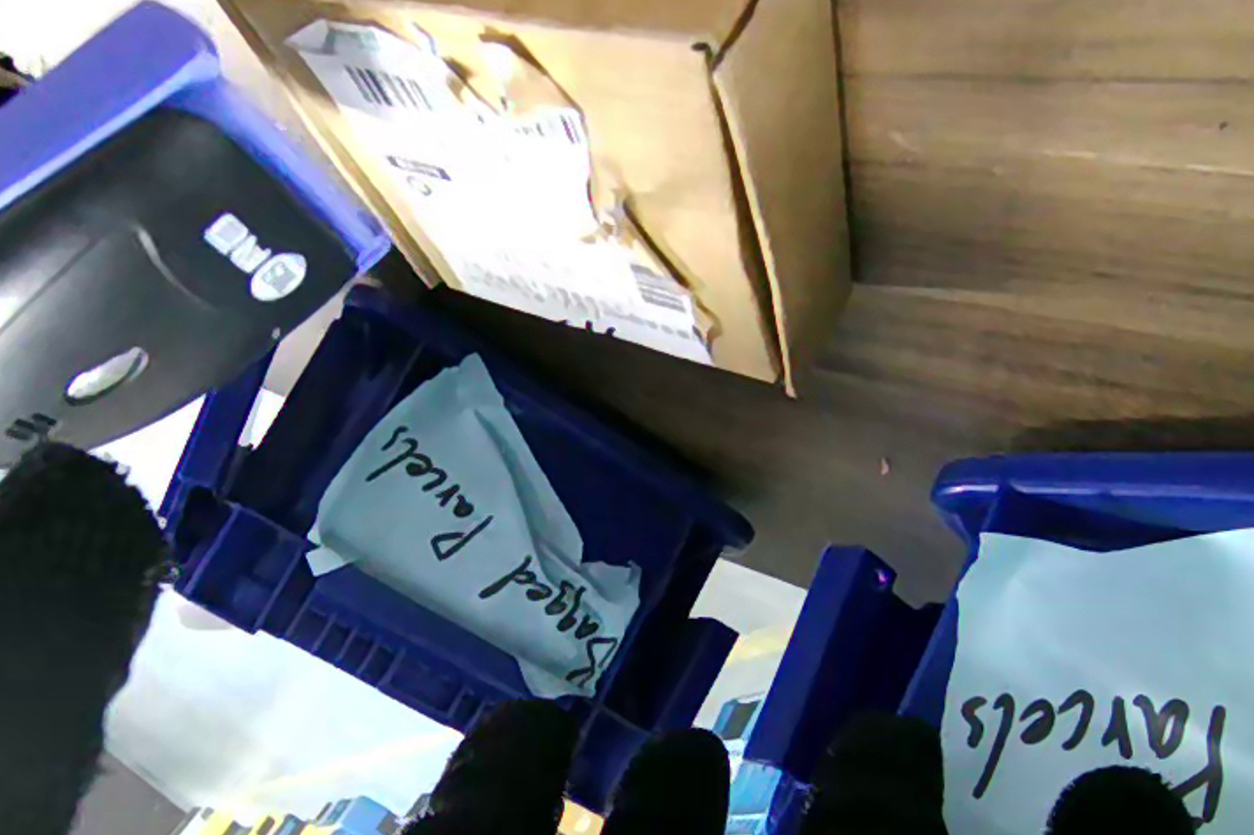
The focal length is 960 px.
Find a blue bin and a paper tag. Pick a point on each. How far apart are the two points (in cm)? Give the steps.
Blue bin: at (653, 521), depth: about 39.1 cm
Paper tag: at (442, 512), depth: about 37.2 cm
Offset in the image plane: about 8.3 cm
Depth offset = 39.1 - 37.2 = 1.9 cm
Straight-line distance = sqrt(offset in the image plane^2 + depth offset^2) = sqrt(8.3^2 + 1.9^2) = 8.5 cm
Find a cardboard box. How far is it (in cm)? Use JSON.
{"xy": [637, 20], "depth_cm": 14.2}
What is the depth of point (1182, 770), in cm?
19.0
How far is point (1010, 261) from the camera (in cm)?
19.3
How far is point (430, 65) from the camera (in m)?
0.17
